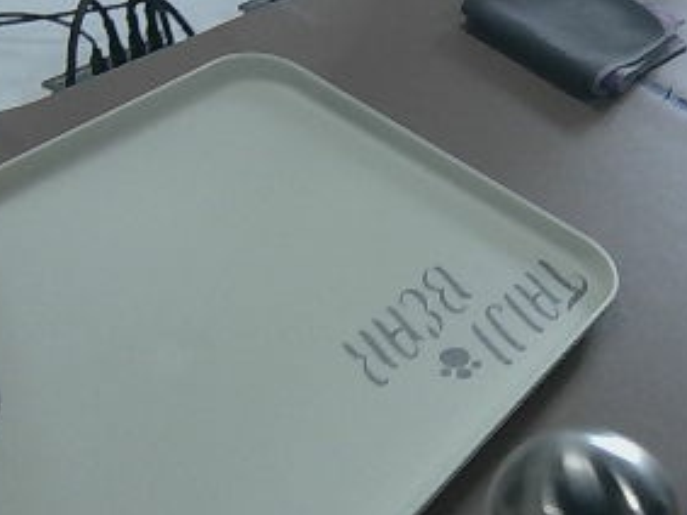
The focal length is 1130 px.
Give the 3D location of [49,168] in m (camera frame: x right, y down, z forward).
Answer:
(-0.142, -0.044, 0.579)

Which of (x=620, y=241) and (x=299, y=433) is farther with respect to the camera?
(x=620, y=241)

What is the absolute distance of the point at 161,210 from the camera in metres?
0.57

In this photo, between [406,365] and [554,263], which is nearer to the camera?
[406,365]

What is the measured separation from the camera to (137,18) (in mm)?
751

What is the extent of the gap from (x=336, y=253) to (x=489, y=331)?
3.38 inches

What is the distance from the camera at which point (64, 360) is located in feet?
1.62

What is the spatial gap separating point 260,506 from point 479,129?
29.2cm

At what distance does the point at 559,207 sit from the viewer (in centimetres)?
61.4

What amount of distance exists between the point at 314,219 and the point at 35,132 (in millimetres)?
150

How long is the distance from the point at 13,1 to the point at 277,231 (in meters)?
0.42

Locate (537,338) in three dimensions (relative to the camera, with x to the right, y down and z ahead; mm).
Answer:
(92, 39, 533)

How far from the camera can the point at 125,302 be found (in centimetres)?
52.1

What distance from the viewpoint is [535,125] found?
0.67 metres

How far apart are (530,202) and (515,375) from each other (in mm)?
132

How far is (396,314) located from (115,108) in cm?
20.4

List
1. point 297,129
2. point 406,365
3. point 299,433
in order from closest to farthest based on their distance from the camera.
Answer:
point 299,433 → point 406,365 → point 297,129

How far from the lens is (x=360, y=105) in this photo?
0.64 metres

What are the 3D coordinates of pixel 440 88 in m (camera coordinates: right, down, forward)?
(0.059, -0.103, 0.685)

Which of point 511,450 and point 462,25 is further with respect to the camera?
point 462,25

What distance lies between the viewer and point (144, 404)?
18.94 inches

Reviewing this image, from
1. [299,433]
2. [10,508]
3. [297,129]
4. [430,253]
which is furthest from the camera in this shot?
[297,129]

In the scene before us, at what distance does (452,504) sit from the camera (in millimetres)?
461
